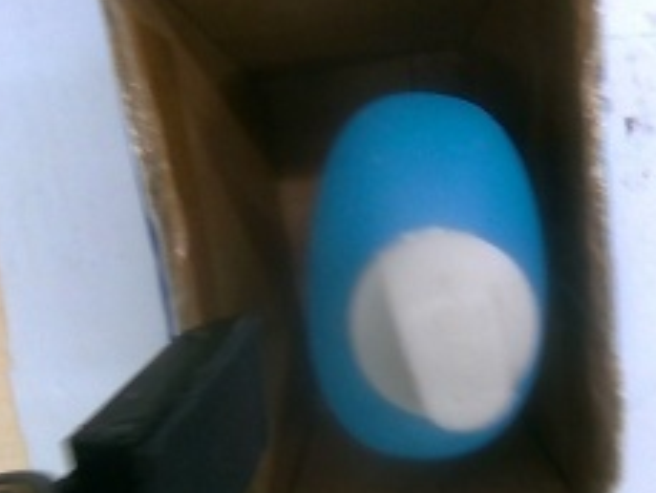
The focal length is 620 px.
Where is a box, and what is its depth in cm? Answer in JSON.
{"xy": [256, 47], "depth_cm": 21.6}
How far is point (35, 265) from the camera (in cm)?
29.5
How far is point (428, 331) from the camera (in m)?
0.10
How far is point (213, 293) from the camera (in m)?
0.15
